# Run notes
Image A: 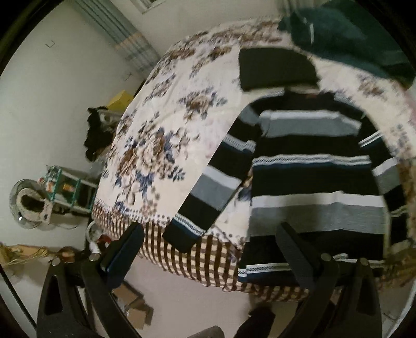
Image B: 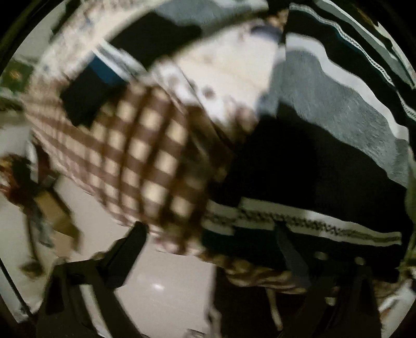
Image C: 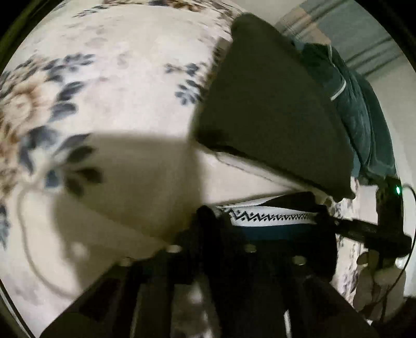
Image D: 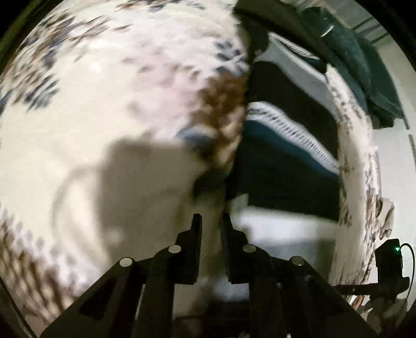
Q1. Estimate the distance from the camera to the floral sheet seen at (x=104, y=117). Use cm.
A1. 11.9 cm.

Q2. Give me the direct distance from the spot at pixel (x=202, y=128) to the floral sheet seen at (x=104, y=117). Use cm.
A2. 9.9 cm.

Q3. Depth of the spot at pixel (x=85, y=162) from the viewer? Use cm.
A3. 11.0 cm.

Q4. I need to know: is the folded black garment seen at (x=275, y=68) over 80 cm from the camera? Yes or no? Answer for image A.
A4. No.

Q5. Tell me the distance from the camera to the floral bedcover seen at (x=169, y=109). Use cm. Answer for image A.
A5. 69.2 cm.

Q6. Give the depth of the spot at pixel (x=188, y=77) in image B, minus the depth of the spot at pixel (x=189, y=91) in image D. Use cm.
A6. -2.5 cm.

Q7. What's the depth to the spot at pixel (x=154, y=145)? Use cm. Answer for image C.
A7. 9.9 cm.

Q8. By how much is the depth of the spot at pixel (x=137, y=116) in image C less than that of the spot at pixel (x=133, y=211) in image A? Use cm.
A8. 47.6 cm.

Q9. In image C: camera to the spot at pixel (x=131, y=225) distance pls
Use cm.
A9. 8.2 cm.

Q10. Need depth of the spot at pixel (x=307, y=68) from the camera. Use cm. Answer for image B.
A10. 11.0 cm.

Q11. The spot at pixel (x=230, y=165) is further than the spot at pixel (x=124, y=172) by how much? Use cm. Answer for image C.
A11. 4.2 cm.

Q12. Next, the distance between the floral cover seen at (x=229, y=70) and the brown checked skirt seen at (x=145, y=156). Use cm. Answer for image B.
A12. 11.4 cm.

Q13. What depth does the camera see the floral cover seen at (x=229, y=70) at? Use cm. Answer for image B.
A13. 12.4 cm.

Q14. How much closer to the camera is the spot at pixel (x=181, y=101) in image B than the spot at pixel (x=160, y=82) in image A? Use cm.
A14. 72.8 cm.

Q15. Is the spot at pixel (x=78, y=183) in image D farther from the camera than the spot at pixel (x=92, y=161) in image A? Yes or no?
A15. No.

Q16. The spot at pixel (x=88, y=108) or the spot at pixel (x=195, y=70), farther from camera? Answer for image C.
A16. The spot at pixel (x=195, y=70).

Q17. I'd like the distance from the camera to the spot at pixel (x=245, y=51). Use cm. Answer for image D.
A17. 19.7 cm.

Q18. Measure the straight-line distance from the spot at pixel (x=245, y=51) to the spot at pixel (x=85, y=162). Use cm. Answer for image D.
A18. 27.6 cm.

